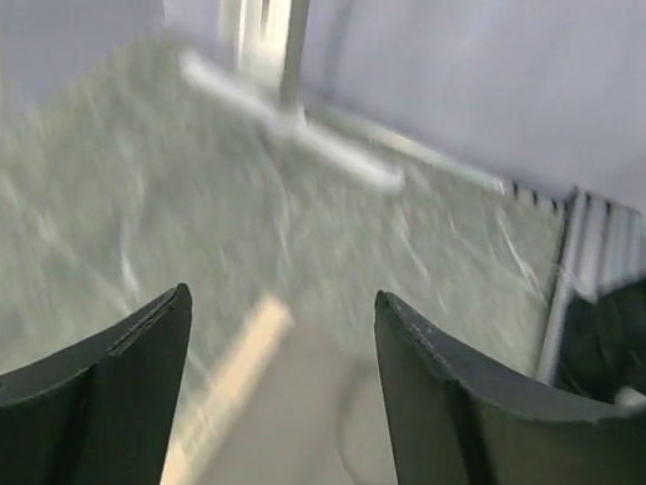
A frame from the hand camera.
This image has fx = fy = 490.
For the underwear at 316,438 versus the point at 409,165, the deeper object is the point at 409,165.
The point at 55,332 is at a depth of 47 centimeters.
The point at 414,458 sits 10 centimeters from the camera.
